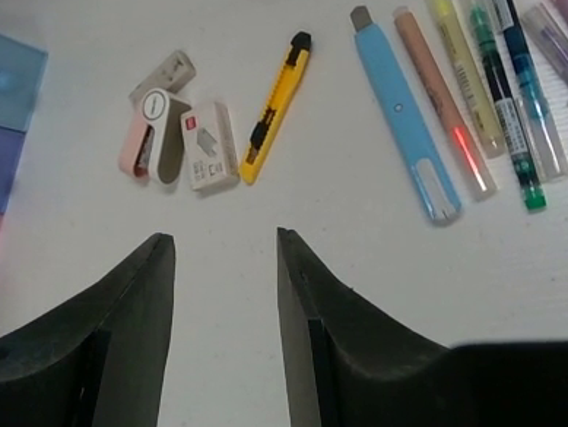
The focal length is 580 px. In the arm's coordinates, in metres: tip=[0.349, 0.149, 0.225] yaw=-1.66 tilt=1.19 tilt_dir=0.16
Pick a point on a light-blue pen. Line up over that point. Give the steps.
Light-blue pen: at (432, 180)
Going straight down, the gripper lands at: (428, 280)
Error right in the picture ~ 0.009 m
Error up in the picture ~ 0.052 m
Picture right, in the arm's axes = (cos(yaw), sin(yaw)) = (cos(-1.66), sin(-1.66)) = (-0.089, -0.996)
Picture up, in the arm's axes = (-sin(yaw), cos(yaw)) = (0.996, -0.089)
Move = error right * picture right + error up * picture up = 0.009 * (-0.089, -0.996) + 0.052 * (0.996, -0.089) = (0.051, -0.014) m
New position = tip + move = (0.349, 0.149) + (0.051, -0.014) = (0.400, 0.135) m
Length of the move = sqrt(0.051**2 + (-0.014)**2) = 0.053 m
Already lined up (within 0.02 m)? 0.053 >= 0.02, so no
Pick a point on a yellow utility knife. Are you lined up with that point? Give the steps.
Yellow utility knife: at (292, 69)
Going straight down, the gripper lands at: (428, 280)
Error right in the picture ~ -0.071 m
Error up in the picture ~ 0.135 m
Picture right, in the arm's axes = (cos(yaw), sin(yaw)) = (cos(-1.66), sin(-1.66)) = (-0.089, -0.996)
Picture up, in the arm's axes = (-sin(yaw), cos(yaw)) = (0.996, -0.089)
Move = error right * picture right + error up * picture up = -0.071 * (-0.089, -0.996) + 0.135 * (0.996, -0.089) = (0.141, 0.059) m
New position = tip + move = (0.349, 0.149) + (0.141, 0.059) = (0.490, 0.208) m
Length of the move = sqrt(0.141**2 + 0.059**2) = 0.153 m
Lined up (within 0.02 m)? 0.153 >= 0.02, so no
